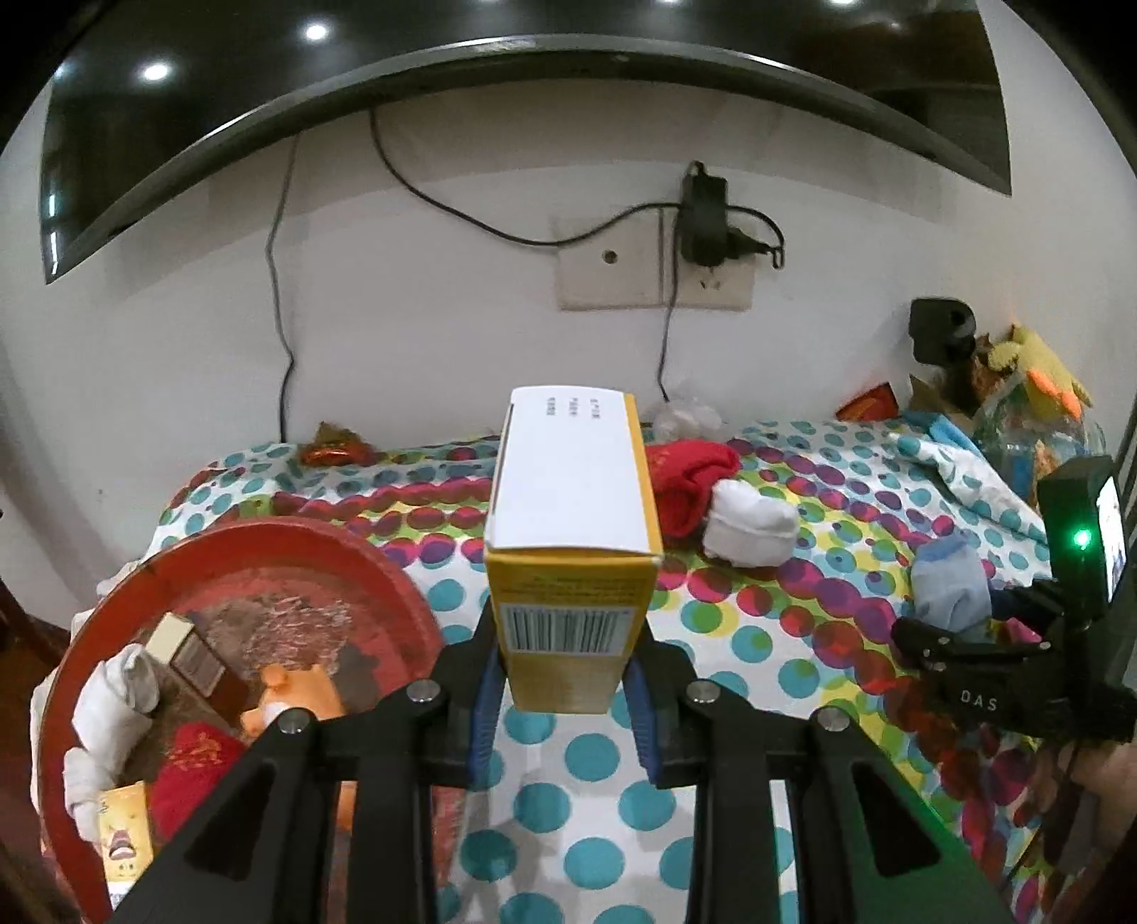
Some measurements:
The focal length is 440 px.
### Provide the 3D position vector of the orange toy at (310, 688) in the camera's frame, axes x forward, y left, z up, in millimetres.
(152, 109, -85)

